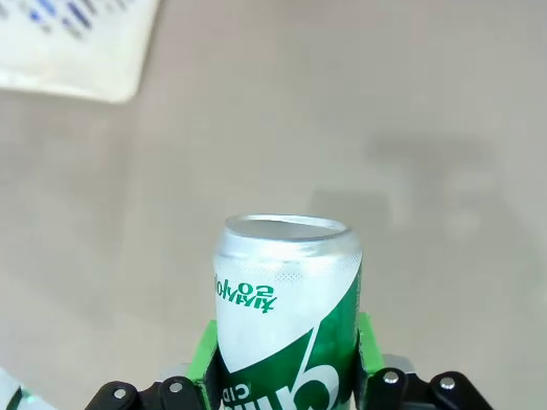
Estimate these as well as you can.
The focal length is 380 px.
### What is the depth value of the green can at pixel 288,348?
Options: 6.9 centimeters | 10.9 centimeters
10.9 centimeters

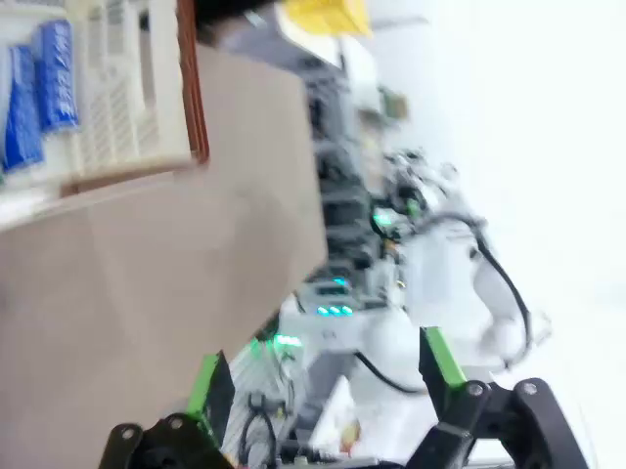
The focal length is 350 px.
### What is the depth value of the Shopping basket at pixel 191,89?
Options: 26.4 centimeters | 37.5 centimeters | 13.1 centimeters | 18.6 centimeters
26.4 centimeters

